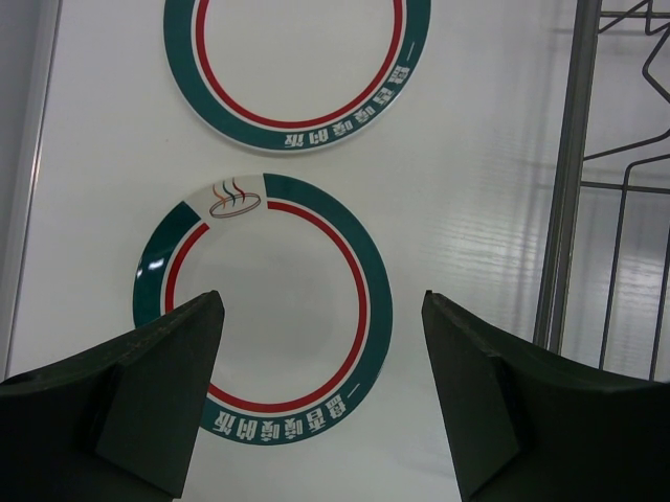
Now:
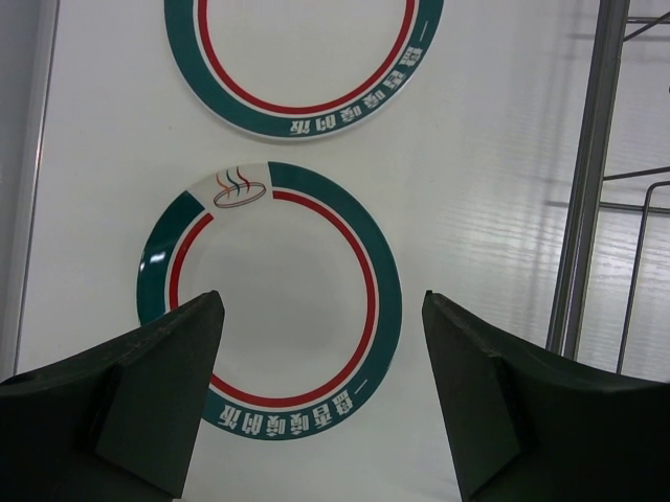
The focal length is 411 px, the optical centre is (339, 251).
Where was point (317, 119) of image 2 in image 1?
[310, 133]
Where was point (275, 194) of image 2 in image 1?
[270, 204]
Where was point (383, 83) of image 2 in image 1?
[373, 99]
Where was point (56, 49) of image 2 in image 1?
[55, 64]
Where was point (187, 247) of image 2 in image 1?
[184, 255]
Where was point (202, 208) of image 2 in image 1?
[198, 218]
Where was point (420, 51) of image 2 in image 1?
[407, 70]
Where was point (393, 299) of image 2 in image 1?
[384, 305]
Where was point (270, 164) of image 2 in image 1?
[265, 176]
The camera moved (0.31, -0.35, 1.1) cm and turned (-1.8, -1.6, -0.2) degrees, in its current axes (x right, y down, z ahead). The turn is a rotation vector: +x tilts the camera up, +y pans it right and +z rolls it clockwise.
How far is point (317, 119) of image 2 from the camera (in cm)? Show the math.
Same point in image 1: (310, 133)
Lens distortion: small
Without the rotation = (310, 133) rotated by (1.8, 1.6, 0.2) degrees = (322, 119)
Parallax in x = 322 - 317 = 5 px, too small to triangulate
Estimated depth ≈ 29.9 cm
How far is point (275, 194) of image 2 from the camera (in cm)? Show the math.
Same point in image 1: (270, 204)
Lens distortion: small
Without the rotation = (270, 204) rotated by (1.8, 1.6, 0.2) degrees = (282, 191)
Parallax in x = 282 - 275 = 7 px, too small to triangulate
Estimated depth ≈ 30.6 cm
